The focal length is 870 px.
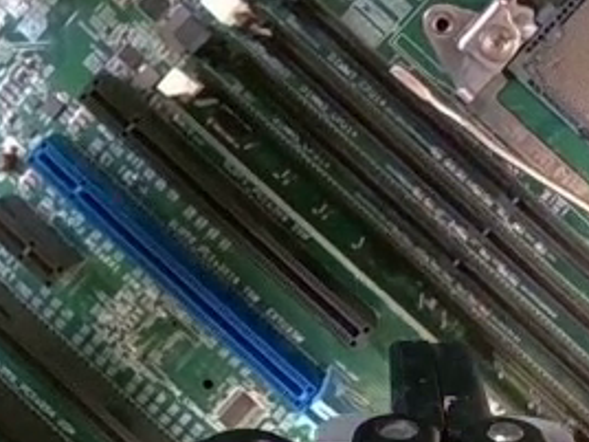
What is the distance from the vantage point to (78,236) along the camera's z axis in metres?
0.227

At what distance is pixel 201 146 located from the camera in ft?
0.707

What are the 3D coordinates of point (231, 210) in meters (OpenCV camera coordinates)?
(-0.014, -0.003, 0.207)

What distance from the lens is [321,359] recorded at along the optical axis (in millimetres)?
222

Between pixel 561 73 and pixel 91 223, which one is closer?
pixel 561 73

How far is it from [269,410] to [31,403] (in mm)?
63

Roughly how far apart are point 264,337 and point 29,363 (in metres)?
0.059

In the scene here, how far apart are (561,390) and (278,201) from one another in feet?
0.271

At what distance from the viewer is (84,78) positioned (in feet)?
0.718

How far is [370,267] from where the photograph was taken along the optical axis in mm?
211

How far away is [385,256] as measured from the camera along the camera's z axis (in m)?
0.209

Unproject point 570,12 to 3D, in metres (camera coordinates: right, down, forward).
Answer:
(0.063, -0.048, 0.191)

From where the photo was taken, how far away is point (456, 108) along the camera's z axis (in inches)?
8.00

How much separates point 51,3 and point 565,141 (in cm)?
13.1

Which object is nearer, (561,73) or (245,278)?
(561,73)

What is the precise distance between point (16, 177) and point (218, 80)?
0.060 metres

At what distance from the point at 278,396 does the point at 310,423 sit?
11 mm

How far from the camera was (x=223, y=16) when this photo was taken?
0.622 feet

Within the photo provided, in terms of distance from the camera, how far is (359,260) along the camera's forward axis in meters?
0.211

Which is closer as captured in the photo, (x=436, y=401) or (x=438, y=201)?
(x=436, y=401)

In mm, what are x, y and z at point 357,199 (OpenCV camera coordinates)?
(15, -5, 210)

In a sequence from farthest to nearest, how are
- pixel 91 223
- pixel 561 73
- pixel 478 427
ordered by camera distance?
pixel 91 223
pixel 561 73
pixel 478 427

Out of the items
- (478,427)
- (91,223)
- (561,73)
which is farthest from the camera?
(91,223)
